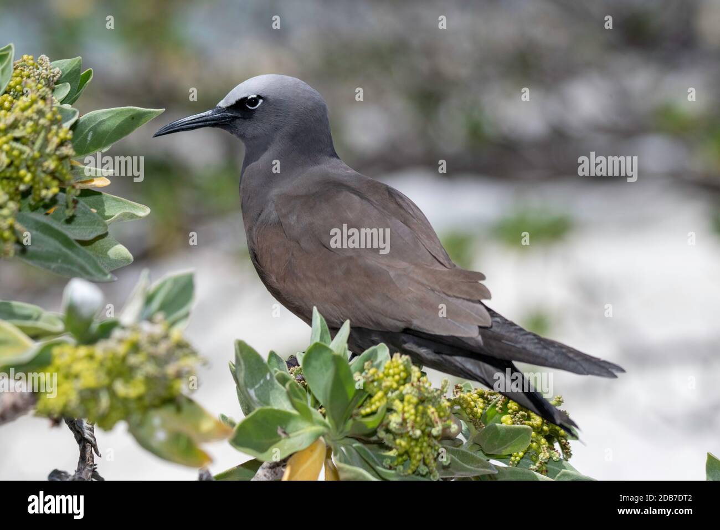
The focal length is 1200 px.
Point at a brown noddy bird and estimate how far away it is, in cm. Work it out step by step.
Location: (374, 273)
Edges: (209, 111), (572, 424)
Size in the image = sqrt((572 - 209)**2 + (424 - 111)**2) = 479 px
Actual size ~ 31.0 cm
Depth = focal length * actual size / size in the image = 1200 * 31.0 / 479 = 77.7 cm
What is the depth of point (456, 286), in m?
0.713
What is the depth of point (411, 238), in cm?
76.2
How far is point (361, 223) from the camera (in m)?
0.769
